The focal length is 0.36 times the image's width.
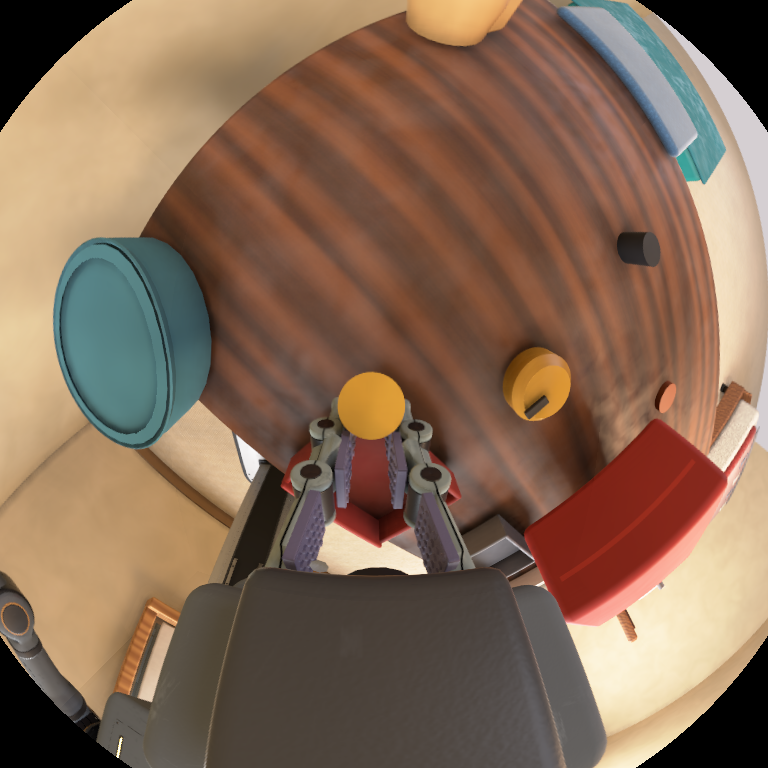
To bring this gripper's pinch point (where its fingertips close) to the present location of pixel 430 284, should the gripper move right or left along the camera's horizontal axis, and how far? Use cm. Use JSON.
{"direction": "right", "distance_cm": 4.0}

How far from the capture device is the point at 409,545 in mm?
309

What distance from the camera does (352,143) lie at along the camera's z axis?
144 mm

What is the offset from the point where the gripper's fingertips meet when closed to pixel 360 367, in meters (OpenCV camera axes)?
(-0.011, -0.037, 0.075)

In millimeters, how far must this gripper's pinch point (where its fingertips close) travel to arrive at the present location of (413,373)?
90

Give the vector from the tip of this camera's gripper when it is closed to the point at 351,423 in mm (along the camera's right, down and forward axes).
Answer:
(-7, -8, -25)

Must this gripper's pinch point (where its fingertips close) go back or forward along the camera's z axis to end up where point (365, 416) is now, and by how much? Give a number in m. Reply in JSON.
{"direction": "back", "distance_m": 0.024}

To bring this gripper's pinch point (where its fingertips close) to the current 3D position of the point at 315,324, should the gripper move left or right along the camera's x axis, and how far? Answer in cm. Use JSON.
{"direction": "left", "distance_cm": 4.4}

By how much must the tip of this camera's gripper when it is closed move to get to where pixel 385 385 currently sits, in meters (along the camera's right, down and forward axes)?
(0.007, -0.024, -0.022)

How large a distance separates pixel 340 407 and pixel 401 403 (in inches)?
1.00

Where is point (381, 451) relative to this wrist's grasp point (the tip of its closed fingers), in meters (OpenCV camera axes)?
(0.005, 0.034, 0.096)

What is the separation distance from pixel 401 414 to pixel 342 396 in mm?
26

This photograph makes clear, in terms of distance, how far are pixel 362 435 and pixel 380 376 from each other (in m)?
0.026

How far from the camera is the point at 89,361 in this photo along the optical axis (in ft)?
0.461

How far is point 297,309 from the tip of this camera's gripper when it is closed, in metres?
0.112

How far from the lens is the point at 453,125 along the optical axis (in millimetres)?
138

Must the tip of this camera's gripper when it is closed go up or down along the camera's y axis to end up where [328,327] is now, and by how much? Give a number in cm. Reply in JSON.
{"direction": "up", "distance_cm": 6.6}

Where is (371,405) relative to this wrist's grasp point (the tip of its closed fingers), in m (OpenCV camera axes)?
(0.002, -0.015, -0.024)

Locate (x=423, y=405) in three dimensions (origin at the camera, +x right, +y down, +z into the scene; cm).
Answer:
(3.3, 1.8, 22.8)

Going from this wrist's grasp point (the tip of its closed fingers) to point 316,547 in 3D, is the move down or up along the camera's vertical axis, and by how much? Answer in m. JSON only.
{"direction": "down", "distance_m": 0.030}
